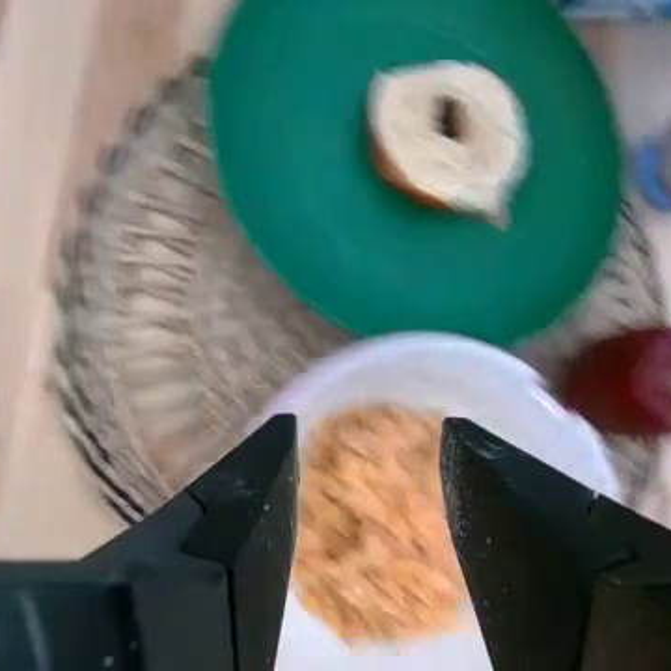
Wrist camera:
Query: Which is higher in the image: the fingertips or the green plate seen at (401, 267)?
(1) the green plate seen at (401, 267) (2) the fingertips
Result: 1
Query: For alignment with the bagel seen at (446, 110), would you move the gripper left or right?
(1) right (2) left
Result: 1
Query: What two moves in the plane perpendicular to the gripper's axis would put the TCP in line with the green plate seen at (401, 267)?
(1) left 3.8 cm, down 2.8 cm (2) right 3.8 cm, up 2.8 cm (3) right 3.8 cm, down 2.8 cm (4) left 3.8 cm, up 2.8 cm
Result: 3
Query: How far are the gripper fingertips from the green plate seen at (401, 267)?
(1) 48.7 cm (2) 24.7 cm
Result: 2
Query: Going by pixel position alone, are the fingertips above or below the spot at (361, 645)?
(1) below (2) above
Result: 2
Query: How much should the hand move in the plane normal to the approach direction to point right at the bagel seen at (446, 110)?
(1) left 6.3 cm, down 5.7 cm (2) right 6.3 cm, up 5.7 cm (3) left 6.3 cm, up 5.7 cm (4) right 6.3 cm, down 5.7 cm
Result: 2
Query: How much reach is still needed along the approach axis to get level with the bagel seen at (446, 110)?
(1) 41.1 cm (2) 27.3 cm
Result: 2
